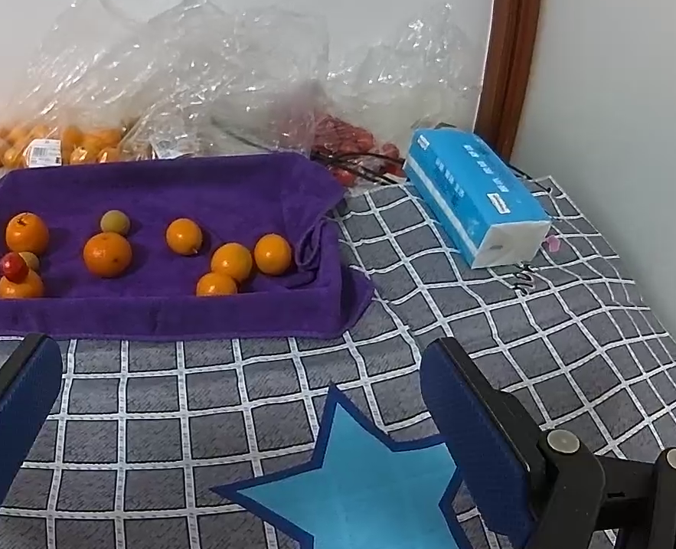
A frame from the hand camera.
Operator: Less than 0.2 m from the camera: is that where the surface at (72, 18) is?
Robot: No
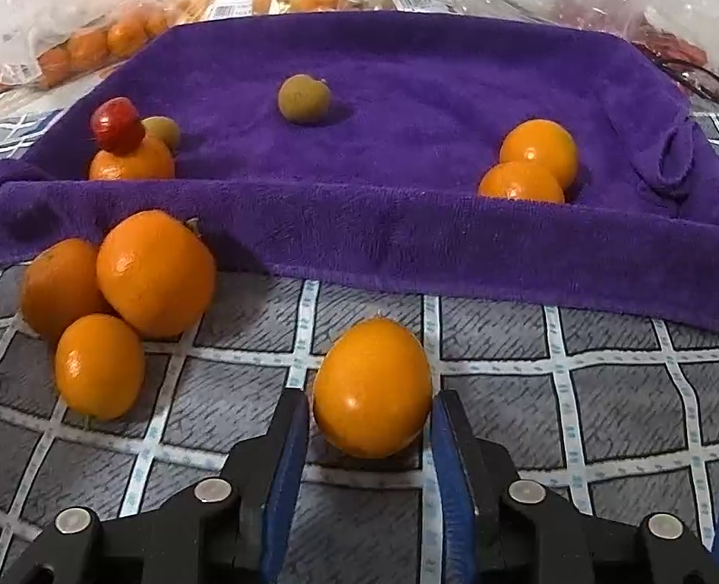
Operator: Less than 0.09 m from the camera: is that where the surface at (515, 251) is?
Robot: No
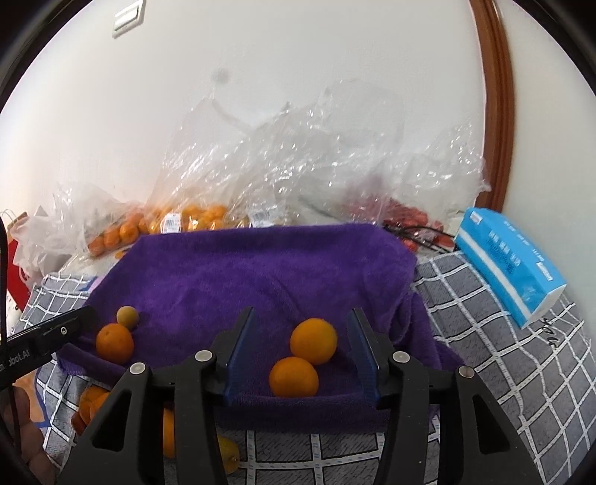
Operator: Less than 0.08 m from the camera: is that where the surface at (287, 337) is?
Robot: No
